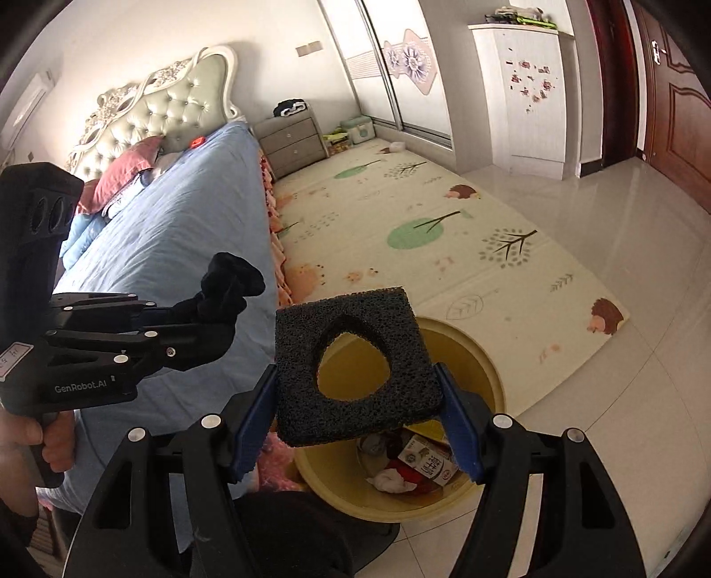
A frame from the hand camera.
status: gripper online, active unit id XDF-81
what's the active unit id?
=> it's XDF-81
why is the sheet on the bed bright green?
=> the sheet isn't green, it's blue.
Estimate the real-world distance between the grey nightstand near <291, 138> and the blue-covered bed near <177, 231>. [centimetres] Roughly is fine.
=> About 161 centimeters
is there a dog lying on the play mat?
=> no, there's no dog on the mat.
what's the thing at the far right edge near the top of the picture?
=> it's a brown wooden door.
